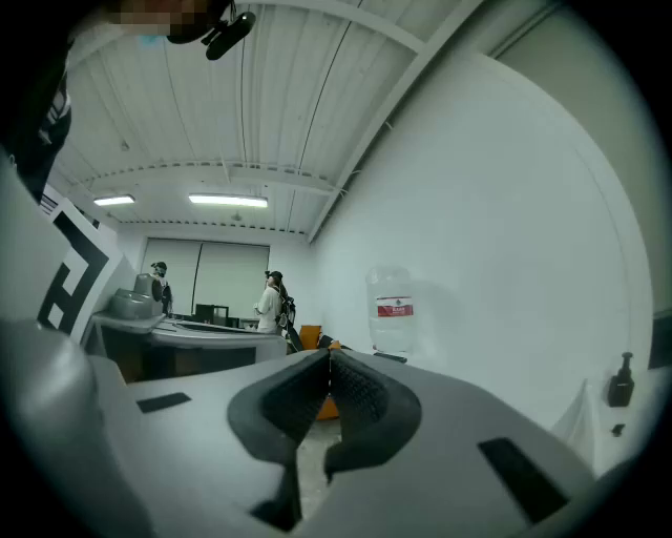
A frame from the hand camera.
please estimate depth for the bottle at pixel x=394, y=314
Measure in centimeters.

75.3 cm

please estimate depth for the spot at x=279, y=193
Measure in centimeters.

238.7 cm

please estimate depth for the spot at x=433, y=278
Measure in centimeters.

80.2 cm

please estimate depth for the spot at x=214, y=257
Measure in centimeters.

317.4 cm

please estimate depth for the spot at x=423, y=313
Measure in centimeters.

83.9 cm

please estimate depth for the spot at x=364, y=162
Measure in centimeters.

166.4 cm

